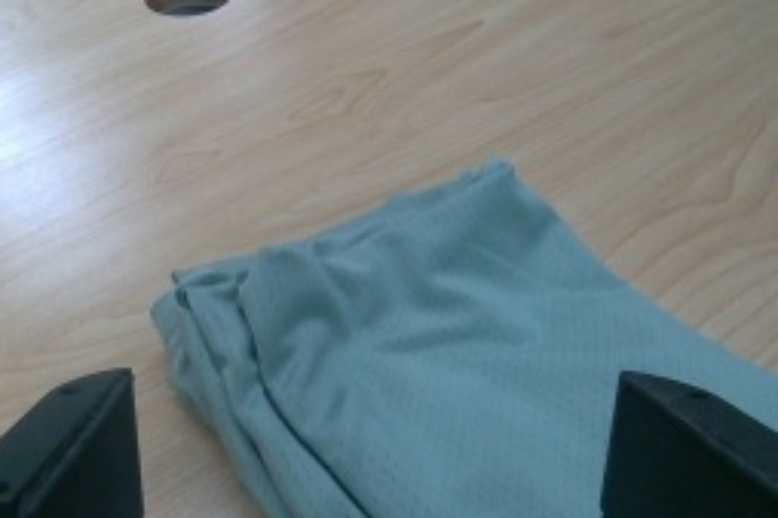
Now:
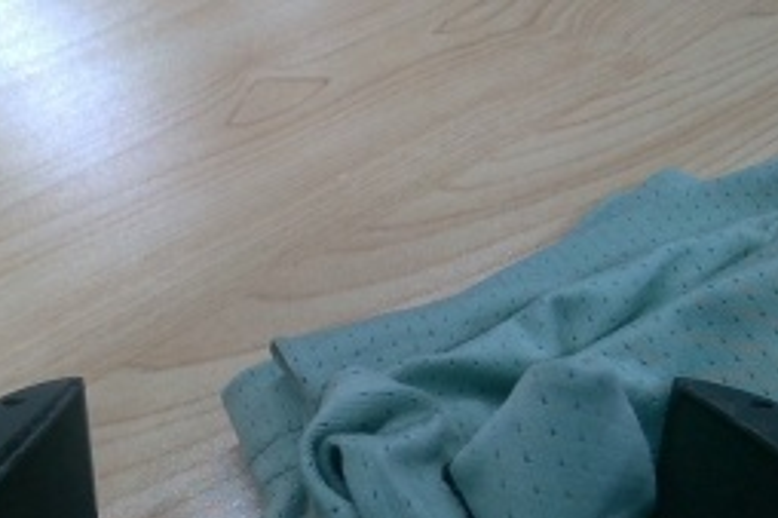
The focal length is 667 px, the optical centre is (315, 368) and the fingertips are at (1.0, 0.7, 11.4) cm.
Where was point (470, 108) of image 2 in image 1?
[305, 165]
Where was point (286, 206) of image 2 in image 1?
[191, 227]
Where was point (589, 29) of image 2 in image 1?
[384, 113]
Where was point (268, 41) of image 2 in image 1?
[181, 130]
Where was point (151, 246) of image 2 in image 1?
[111, 253]
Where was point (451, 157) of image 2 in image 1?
[291, 194]
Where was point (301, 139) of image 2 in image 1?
[201, 188]
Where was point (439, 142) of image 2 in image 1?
[285, 185]
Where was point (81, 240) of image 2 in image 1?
[68, 252]
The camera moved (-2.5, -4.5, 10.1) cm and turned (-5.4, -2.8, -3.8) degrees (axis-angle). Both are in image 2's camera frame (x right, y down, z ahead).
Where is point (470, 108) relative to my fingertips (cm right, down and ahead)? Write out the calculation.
In image 1: (305, 165)
Lens distortion: small
With the camera's turn undone = (305, 165) rotated by (5.4, 2.8, 3.8) degrees = (354, 95)
Shift in x = 354 - 470 = -116 px
Pixels from centre = 354 - 315 = 39 px
Depth = (focal length * move right - pixels from centre * move ahead) / shift = (667 * (-2.5) - 39 * 10.1) / (-116) = (-1667.5 - 393.9) / (-116) = -2061.4 / (-116) = 17.8 cm
Right of the camera = (x - centre x) * depth / focal length = (470 - 315) * 17.8 / 667 = 4.1 cm
Down from the camera = (y - centre y) * depth / focal length = (108 - 368) * 17.8 / 667 = -6.9 cm
Offset = (right, down, depth) - fingertips = (4.1, -6.9, 17.8) - (1.0, 0.7, 11.4) = (3.1, -7.6, 6.4) cm
Between the fingers? no
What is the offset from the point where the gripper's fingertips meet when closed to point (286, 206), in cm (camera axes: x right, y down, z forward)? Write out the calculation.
In image 1: (191, 227)
Lens distortion: small
With the camera's turn undone = (191, 227) rotated by (5.4, 2.8, 3.8) degrees = (234, 154)
Shift in x = 234 - 286 = -52 px
Pixels from centre = 234 - 315 = -81 px
Depth = (focal length * move right - pixels from centre * move ahead) / shift = (667 * (-2.5) - (-81) * 10.1) / (-52) = (-1667.5 - (-818.1)) / (-52) = -849.4 / (-52) = 16.3 cm
Right of the camera = (x - centre x) * depth / focal length = (286 - 315) * 16.3 / 667 = -0.7 cm
Down from the camera = (y - centre y) * depth / focal length = (206 - 368) * 16.3 / 667 = -4.0 cm
Offset = (right, down, depth) - fingertips = (-0.7, -4.0, 16.3) - (1.0, 0.7, 11.4) = (-1.7, -4.7, 4.9) cm
Between the fingers? no
